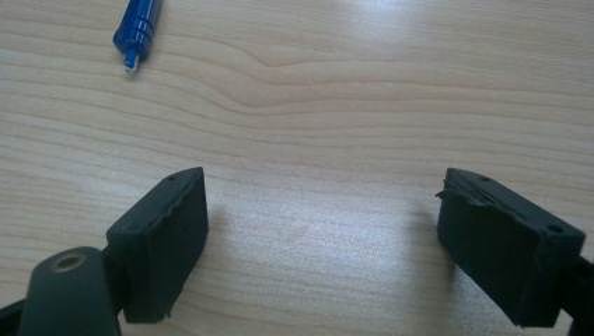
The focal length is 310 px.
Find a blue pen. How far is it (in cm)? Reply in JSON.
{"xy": [132, 38], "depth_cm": 13.6}
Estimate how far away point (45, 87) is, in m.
0.134
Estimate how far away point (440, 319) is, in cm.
9.0
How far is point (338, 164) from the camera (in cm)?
11.5
